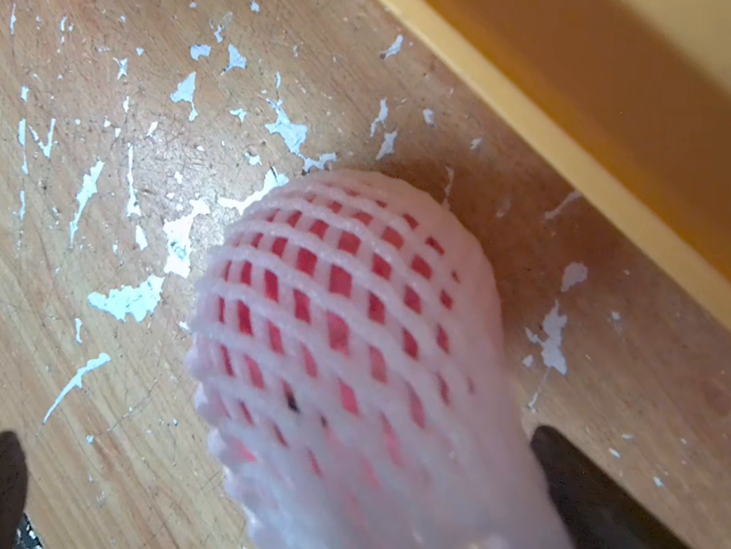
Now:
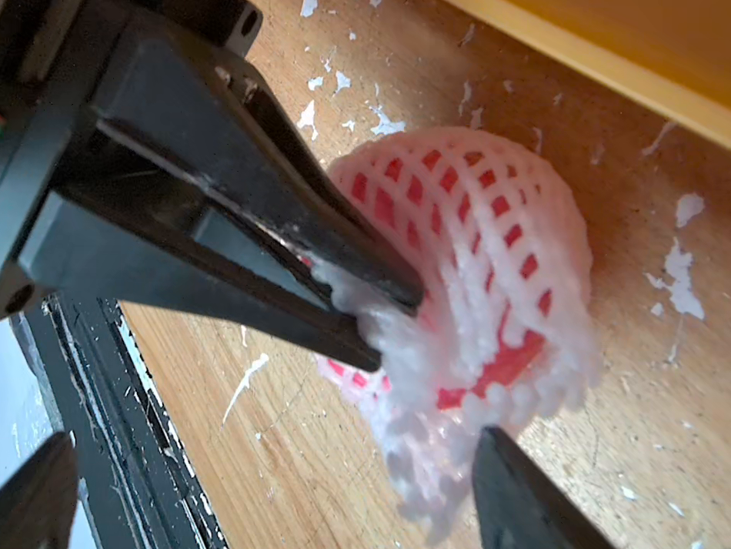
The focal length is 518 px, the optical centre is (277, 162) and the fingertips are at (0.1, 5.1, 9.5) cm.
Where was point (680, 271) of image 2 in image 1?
[555, 330]
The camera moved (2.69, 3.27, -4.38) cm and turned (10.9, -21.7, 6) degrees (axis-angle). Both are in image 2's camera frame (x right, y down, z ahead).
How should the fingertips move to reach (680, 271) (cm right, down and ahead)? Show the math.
In image 1: (555, 330)
Lens distortion: small
Corrected for the turn = (555, 330) rotated by (-10.9, 21.7, -6) degrees = (985, 485)
Shift in x = 985 - 680 = 305 px
Pixels from centre = 985 - 277 = 708 px
Depth = (focal length × move right - pixels from centre × move ahead) / shift = (518 × 2.69 - 708 × (-4.38)) / 305 = (1393.42 - (-3101.04)) / 305 = 4494.46 / 305 = 14.7 cm
Right of the camera ≈ 11.5 cm
Down from the camera ≈ 2.9 cm
Offset = (right, down, depth) - fingertips = (11.5, 2.9, 14.7) - (0.1, 5.1, 9.5) = (11.4, -2.2, 5.2) cm
Between the fingers? no
